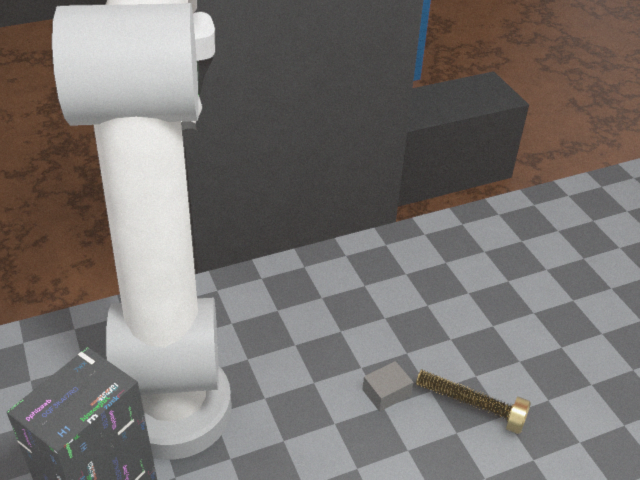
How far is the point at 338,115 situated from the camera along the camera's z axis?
1.697 meters

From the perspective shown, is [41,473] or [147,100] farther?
[41,473]

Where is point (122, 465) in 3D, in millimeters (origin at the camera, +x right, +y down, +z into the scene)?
(-183, 209, 753)

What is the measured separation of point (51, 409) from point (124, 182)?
20.3 cm

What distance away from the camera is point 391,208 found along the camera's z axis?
6.391 feet

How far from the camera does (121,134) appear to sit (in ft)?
2.106

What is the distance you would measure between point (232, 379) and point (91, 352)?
22.3 cm

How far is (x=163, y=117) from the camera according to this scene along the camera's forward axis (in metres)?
0.640

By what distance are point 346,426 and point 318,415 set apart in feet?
0.109

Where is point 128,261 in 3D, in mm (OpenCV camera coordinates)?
(-168, 19, 715)

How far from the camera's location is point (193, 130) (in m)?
1.108

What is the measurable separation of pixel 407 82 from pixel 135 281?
1111 millimetres

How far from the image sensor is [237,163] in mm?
1675

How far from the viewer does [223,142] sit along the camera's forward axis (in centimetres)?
162.6

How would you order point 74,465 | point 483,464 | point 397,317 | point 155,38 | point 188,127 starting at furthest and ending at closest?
point 188,127
point 397,317
point 483,464
point 74,465
point 155,38

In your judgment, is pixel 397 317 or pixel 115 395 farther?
pixel 397 317

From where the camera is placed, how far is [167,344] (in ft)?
2.508

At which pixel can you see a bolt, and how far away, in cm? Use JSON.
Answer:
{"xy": [477, 399], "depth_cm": 88.2}
